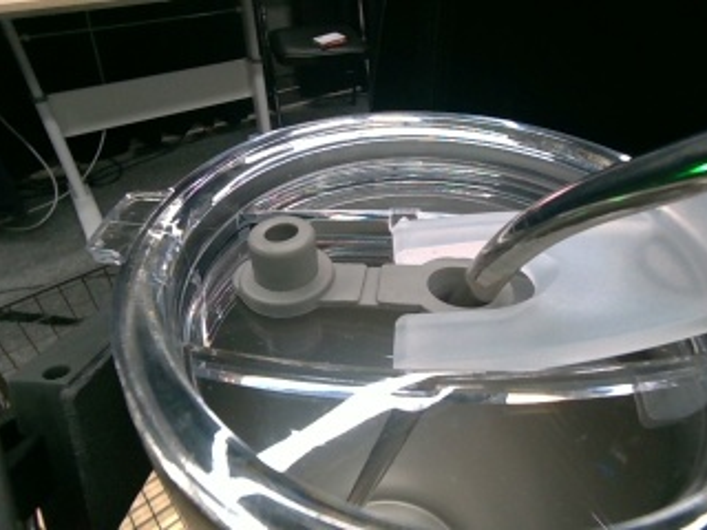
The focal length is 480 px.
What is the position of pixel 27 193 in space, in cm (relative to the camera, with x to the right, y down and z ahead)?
(-121.4, -26.8, 186.4)

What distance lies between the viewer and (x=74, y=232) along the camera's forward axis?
1705mm

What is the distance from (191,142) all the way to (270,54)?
1.759 ft

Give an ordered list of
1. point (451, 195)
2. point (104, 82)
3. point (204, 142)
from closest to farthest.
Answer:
point (451, 195)
point (104, 82)
point (204, 142)

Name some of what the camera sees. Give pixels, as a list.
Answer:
- metal straw (670, 166)

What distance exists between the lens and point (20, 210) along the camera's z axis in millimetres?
1591

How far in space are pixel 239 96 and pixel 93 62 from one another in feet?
1.686

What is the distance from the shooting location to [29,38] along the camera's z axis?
1559 mm

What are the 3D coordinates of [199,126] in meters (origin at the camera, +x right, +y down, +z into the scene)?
(-0.703, -0.636, 2.256)

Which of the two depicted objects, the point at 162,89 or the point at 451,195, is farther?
the point at 162,89

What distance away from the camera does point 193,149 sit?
2.160m

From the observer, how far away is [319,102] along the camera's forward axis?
8.192 ft

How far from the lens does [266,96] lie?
202.2 centimetres

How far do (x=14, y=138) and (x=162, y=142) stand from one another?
23.30 inches

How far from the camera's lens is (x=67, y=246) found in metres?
1.647

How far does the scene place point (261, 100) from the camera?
6.616 feet

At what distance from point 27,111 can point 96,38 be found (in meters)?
0.339

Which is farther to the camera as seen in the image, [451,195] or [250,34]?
[250,34]
